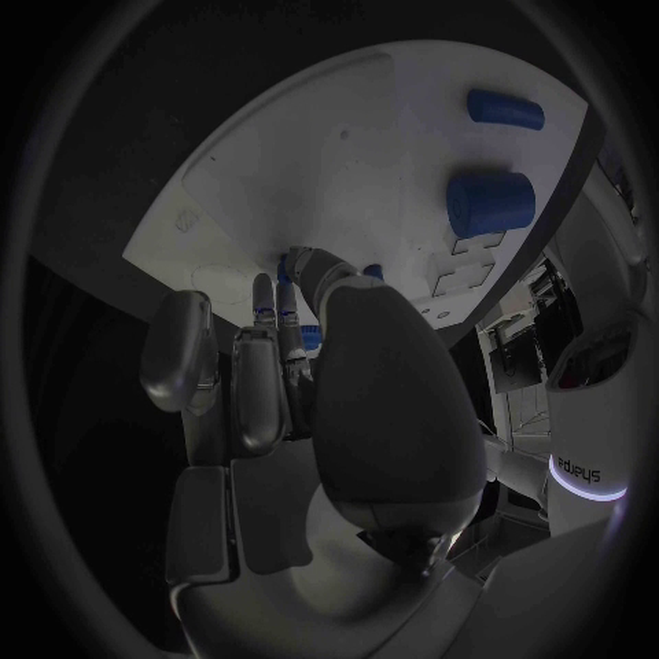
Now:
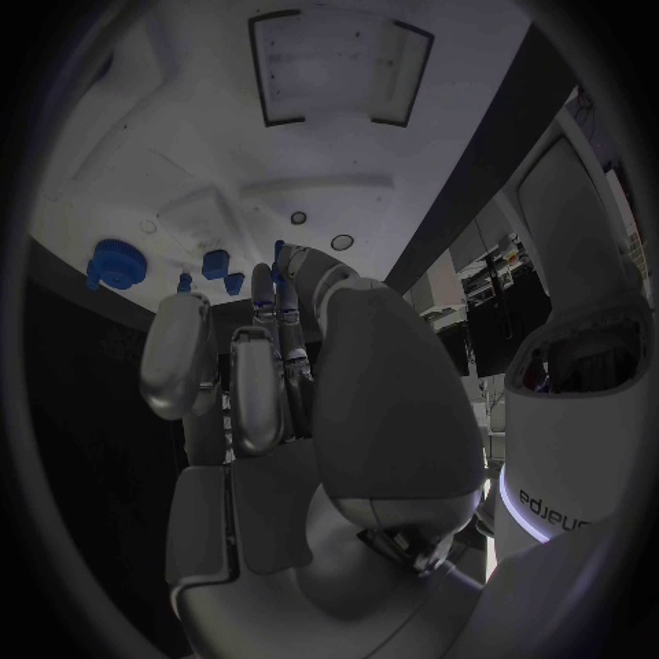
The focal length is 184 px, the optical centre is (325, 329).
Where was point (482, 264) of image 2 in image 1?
[542, 268]
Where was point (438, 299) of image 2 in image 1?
[506, 309]
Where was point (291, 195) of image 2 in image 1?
[426, 304]
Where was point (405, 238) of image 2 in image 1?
[477, 301]
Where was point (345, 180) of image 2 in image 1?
[450, 293]
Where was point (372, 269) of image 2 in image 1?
[456, 318]
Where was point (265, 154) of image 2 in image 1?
[418, 291]
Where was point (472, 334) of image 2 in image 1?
[541, 339]
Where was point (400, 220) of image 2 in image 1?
[474, 296]
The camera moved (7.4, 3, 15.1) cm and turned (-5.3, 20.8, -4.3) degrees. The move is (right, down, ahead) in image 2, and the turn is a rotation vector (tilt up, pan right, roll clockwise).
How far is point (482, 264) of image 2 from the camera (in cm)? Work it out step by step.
In image 1: (542, 268)
Lens distortion: too large to triangulate
Estimated depth ~ 76.3 cm
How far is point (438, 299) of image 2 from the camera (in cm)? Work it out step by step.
In image 1: (506, 309)
Lens distortion: too large to triangulate
Estimated depth ~ 123.3 cm
